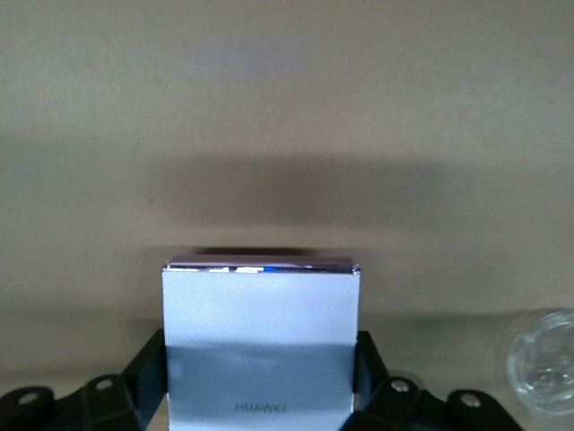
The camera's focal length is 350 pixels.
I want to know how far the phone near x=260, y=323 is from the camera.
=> roughly 12.8 centimeters
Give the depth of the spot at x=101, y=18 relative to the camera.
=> roughly 13.1 centimeters
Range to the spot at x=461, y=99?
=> roughly 15.3 centimeters
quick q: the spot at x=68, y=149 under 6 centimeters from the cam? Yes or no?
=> no
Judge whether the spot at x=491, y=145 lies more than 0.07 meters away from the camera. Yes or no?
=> yes
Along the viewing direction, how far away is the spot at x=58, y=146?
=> roughly 14.0 centimeters
